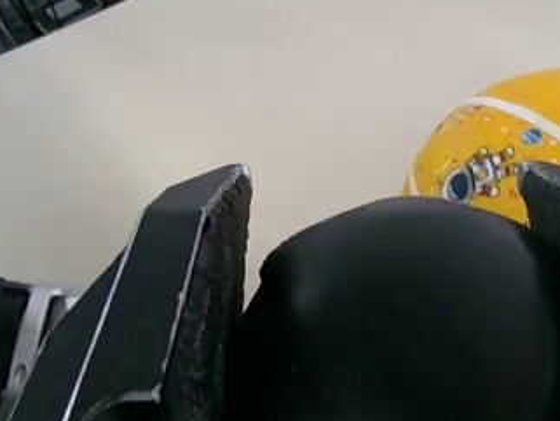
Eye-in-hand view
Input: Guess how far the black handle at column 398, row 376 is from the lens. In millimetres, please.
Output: Roughly 69 mm.
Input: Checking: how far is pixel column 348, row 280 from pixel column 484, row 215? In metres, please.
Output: It comes to 0.021 m.
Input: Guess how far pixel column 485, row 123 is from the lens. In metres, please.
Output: Somewhere near 0.301 m.
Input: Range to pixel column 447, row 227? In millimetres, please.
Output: It's 81 mm away.
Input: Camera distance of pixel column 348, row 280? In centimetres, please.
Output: 7.7 cm or so.
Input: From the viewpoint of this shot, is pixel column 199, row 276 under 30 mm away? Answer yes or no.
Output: No.
